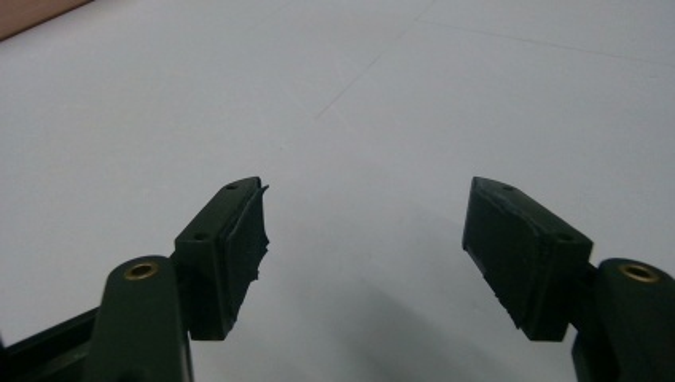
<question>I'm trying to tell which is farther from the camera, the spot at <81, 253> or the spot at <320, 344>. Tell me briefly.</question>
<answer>The spot at <81, 253> is farther.</answer>
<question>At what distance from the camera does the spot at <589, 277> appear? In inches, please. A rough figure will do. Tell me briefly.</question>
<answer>It's 3 inches away.</answer>
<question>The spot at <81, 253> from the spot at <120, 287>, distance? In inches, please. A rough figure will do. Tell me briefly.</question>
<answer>About 5 inches.</answer>
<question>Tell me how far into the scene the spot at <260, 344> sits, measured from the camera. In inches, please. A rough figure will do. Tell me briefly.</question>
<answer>It's 5 inches away.</answer>
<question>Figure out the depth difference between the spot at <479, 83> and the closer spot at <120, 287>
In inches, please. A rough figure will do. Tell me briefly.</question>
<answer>Estimated 6 inches.</answer>
